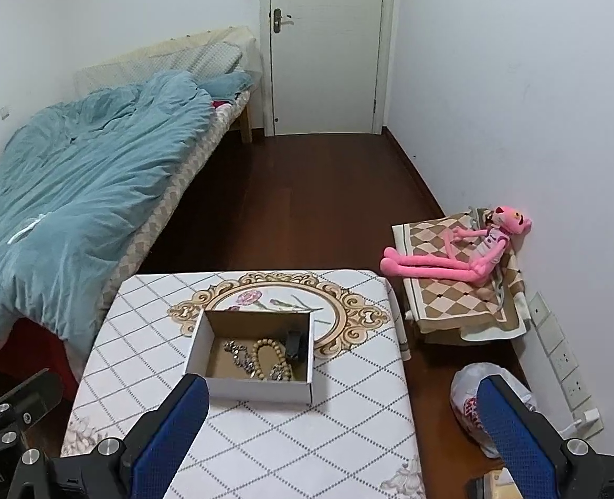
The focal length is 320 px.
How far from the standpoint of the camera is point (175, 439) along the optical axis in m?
0.08

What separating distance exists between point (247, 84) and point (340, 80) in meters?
0.72

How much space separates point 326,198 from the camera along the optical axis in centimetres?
172.8

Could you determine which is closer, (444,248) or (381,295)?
(381,295)

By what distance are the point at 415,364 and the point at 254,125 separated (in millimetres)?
2167

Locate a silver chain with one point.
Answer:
(236,354)

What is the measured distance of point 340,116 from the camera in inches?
94.80

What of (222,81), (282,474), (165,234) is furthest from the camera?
(222,81)

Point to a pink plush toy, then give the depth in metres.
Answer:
(459, 252), 1.000 metres

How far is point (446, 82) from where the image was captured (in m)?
1.26

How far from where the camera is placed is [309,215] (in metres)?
1.60

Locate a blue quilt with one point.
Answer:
(57, 190)

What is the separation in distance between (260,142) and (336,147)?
0.60m

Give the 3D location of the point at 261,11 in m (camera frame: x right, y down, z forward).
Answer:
(-0.370, -1.685, 1.815)

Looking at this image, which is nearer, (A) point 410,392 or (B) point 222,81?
(A) point 410,392

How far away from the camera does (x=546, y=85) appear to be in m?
0.62

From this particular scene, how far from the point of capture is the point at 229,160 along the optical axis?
217.7 cm

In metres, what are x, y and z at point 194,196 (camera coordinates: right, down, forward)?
(-0.659, -0.320, 1.811)

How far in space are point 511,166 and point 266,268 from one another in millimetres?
990

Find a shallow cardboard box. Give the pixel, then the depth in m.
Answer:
[255, 391], 0.411 m

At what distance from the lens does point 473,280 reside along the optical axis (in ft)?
2.94

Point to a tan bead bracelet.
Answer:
[268, 351]

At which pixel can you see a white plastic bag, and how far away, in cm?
(466, 384), 75.9 cm
